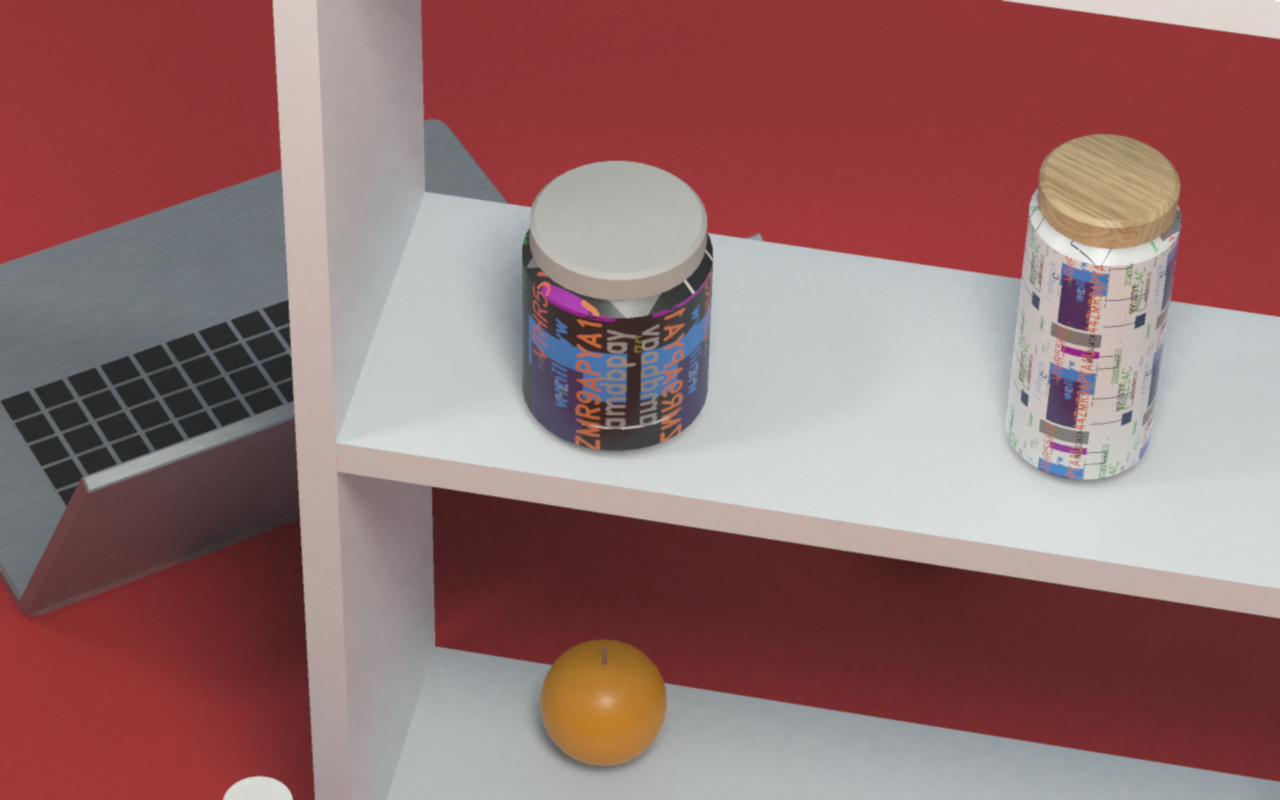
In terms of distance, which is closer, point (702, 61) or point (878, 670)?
point (878, 670)

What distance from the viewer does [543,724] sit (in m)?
2.08

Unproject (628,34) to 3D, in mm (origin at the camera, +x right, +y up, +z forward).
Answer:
(-7, 213, 2490)

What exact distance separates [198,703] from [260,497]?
0.11 metres

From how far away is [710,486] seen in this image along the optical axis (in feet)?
5.84

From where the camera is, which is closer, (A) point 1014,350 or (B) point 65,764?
(A) point 1014,350

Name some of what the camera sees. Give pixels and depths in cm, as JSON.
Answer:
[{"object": "jar", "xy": [616, 306], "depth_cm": 173.4}]

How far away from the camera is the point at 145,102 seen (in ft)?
8.00

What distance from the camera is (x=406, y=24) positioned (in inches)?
71.28

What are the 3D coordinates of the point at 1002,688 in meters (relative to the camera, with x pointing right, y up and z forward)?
(0.181, -0.144, 2.131)

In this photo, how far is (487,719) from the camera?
208.7cm

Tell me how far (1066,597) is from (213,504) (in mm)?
437

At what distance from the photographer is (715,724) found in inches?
82.18

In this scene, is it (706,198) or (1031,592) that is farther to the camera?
(706,198)

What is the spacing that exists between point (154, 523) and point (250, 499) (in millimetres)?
62

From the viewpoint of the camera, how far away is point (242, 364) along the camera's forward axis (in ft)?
7.44

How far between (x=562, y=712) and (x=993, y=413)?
0.32 m

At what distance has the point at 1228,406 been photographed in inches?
71.72
